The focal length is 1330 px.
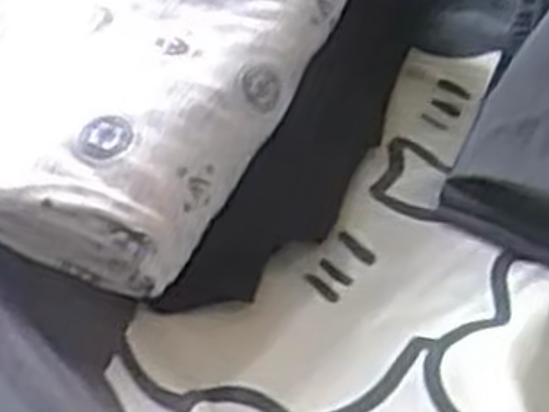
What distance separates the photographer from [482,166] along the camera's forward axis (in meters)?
0.644

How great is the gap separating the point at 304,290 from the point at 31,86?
6.31 inches

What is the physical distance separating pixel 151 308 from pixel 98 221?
58 mm

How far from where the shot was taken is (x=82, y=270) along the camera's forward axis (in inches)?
24.72

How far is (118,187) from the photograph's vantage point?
0.584m

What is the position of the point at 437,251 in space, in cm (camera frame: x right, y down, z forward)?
(8.0, 2.2, 65.1)

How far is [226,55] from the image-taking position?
637mm

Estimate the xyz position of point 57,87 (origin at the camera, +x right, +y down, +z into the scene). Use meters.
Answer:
(-0.101, -0.055, 0.622)

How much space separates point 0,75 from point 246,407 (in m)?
0.200

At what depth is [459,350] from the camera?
596 millimetres

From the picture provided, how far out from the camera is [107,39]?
0.641 m

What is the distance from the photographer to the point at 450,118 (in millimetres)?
712

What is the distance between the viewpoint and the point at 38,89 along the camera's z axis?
625mm

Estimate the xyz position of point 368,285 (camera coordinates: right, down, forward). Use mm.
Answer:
(45, 37, 632)

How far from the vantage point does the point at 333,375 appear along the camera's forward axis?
589 millimetres

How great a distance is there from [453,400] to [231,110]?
167 millimetres
